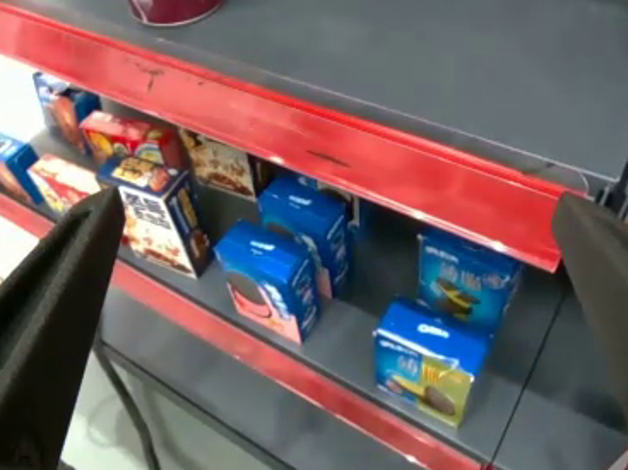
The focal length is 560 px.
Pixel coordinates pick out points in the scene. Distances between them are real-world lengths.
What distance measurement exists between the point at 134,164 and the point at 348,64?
0.40 meters

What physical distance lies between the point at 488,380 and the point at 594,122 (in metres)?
0.42

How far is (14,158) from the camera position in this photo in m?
0.79

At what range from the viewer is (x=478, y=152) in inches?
10.83

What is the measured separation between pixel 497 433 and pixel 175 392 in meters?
0.69

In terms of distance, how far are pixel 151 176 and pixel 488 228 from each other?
0.46m

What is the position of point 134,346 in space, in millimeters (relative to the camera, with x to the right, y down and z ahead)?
(-369, 228, 1149)

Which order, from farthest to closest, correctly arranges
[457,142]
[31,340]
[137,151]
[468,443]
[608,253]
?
[137,151], [468,443], [457,142], [608,253], [31,340]

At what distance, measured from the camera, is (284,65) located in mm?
323

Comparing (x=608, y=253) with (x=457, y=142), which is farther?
(x=457, y=142)

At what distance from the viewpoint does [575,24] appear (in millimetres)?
318

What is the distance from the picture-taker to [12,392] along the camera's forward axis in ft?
0.24

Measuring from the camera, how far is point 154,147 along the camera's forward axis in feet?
2.50

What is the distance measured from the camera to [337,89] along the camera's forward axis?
30.5cm

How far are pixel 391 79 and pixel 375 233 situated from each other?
45.4 centimetres

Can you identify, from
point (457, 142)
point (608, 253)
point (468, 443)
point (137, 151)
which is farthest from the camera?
point (137, 151)

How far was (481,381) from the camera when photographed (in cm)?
62.4

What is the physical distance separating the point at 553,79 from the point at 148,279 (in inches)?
22.95

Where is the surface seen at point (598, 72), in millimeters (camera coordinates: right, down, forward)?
(148, -85, 291)

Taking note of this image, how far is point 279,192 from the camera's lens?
25.16 inches

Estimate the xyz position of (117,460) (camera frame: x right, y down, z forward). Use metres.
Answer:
(-0.457, 0.525, 1.300)

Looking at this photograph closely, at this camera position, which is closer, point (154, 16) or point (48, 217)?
point (154, 16)

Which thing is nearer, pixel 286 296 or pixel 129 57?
pixel 129 57
